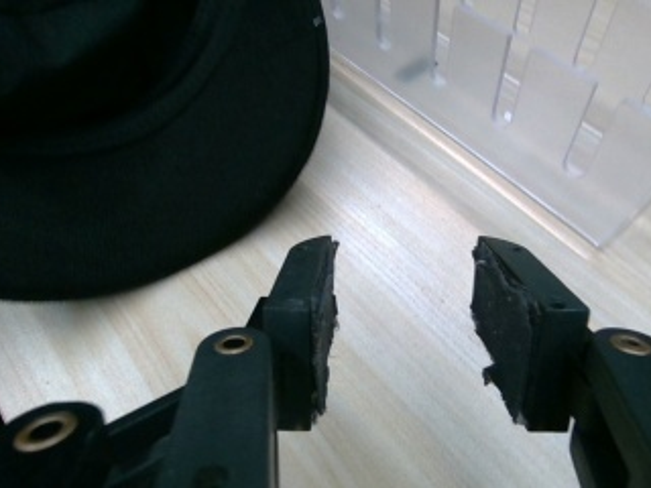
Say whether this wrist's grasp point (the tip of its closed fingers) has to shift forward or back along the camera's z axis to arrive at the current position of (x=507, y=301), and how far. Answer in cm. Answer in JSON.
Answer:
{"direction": "back", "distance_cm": 2.9}

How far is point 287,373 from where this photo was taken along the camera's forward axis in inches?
3.06

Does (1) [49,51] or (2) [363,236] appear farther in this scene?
(2) [363,236]

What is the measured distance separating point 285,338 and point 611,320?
16.2cm

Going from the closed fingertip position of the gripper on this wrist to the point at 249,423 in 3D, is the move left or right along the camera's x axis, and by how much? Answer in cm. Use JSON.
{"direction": "left", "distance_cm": 2.8}

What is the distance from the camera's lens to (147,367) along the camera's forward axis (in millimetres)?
176

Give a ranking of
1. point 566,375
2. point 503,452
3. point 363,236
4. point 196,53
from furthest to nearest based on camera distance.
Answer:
point 363,236, point 196,53, point 503,452, point 566,375

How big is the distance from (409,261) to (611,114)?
0.317 ft

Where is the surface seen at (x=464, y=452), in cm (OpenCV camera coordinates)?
(4.9, 7.4, 15.2)

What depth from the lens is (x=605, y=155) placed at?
0.536 ft

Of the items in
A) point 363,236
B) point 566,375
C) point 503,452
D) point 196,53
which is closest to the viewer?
point 566,375

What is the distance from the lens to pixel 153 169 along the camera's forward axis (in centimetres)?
18.3

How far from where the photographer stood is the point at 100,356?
18.0 centimetres

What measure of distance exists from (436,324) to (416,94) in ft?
0.43

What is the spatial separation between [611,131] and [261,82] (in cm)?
13.9

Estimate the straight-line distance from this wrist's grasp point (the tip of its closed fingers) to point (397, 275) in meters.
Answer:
0.08

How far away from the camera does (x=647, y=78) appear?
0.19m

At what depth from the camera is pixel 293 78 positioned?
0.628 ft

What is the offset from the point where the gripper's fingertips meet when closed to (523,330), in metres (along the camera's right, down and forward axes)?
(0.016, 0.009, -0.037)

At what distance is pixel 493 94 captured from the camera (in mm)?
194

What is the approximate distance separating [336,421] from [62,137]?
145mm

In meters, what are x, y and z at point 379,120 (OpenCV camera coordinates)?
(0.030, -0.069, 0.245)

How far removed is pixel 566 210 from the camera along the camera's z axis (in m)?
0.20

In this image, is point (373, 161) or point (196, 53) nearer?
point (196, 53)

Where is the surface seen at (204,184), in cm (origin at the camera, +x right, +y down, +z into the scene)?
(-5.0, -2.5, 19.1)

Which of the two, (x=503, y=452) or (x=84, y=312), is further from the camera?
(x=84, y=312)

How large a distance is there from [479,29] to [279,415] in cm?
17.2
